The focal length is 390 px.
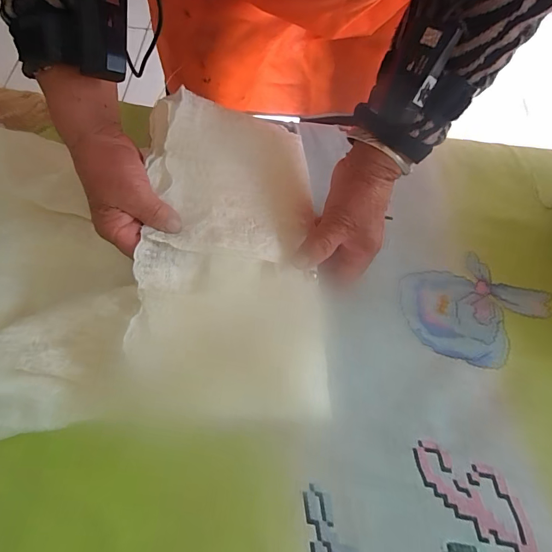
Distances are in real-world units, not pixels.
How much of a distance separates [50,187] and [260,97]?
14.29 inches

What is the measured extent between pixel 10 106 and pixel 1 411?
37.7 cm

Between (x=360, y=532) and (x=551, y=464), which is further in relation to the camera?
(x=551, y=464)

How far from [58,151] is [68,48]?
0.489 ft

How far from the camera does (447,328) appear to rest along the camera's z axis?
44.1 cm

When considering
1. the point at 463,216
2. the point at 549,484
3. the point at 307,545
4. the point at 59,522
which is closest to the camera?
the point at 59,522

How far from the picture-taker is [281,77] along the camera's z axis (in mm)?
556

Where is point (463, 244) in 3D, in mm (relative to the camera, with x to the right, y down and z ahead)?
(202, -43, 468)

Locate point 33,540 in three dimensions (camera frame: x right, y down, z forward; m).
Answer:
(-0.196, 0.205, 0.320)

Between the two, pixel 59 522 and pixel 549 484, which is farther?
pixel 549 484

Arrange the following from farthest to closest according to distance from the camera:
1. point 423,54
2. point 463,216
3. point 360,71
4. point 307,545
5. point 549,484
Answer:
1. point 360,71
2. point 463,216
3. point 549,484
4. point 307,545
5. point 423,54

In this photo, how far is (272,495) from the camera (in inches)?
14.47

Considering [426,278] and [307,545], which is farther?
[426,278]

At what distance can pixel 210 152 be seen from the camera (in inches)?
13.39

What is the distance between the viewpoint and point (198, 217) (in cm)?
35.5

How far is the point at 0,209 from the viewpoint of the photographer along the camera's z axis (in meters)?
0.37

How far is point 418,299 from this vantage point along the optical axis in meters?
0.45

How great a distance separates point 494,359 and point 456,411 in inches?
2.64

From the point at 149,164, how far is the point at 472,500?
399 mm

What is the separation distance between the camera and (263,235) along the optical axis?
36.7 cm

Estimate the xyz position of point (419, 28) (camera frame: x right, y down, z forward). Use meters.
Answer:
(0.109, -0.194, 0.294)

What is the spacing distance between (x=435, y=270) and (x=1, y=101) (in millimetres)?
576

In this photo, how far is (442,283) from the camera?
454 mm
